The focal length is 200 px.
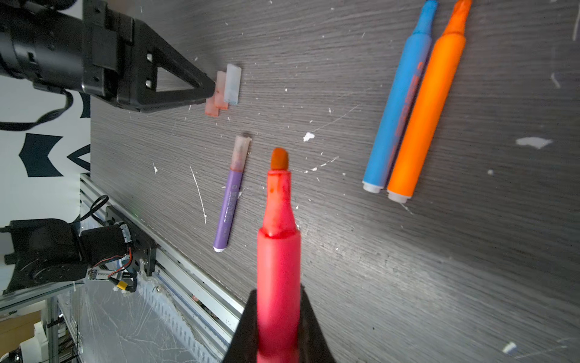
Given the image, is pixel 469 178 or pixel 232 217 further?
pixel 232 217

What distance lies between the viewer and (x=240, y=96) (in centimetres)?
22.8

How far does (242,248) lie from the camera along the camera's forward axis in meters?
0.239

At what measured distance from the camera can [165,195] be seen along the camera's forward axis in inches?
12.86

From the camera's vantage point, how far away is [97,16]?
0.151 meters

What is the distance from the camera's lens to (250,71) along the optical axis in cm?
21.7

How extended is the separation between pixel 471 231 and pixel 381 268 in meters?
0.062

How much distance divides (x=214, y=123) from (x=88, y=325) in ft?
2.451

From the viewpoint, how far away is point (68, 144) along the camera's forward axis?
1.735 ft

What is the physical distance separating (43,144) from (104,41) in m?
0.557

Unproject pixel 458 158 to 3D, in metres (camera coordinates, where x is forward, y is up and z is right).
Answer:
(0.130, 0.015, 0.116)

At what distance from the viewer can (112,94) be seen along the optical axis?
0.579 ft

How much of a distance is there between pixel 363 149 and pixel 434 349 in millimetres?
142

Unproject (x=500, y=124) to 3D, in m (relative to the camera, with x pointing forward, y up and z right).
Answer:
(0.119, 0.033, 0.131)

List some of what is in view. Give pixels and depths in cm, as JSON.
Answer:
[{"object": "blue pen", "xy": [396, 103], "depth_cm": 13.6}, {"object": "purple pen", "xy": [229, 201], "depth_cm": 22.8}, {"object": "pink pen", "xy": [278, 251], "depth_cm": 6.3}]

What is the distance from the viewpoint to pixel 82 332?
0.637 meters

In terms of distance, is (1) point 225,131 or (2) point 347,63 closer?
(2) point 347,63

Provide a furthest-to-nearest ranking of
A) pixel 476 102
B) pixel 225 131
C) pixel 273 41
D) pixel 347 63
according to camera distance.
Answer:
pixel 225 131 > pixel 273 41 > pixel 347 63 > pixel 476 102
